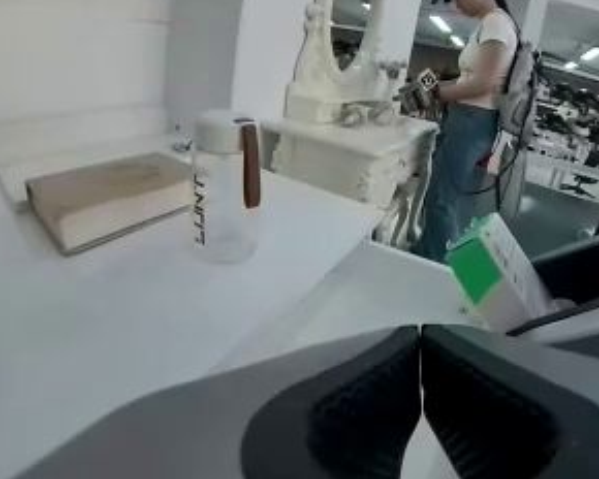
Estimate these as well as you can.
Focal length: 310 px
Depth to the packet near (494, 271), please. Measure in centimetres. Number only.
12.2
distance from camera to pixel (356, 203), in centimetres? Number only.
55.5
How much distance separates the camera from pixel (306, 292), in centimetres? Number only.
34.9
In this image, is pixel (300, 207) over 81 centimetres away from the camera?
nope
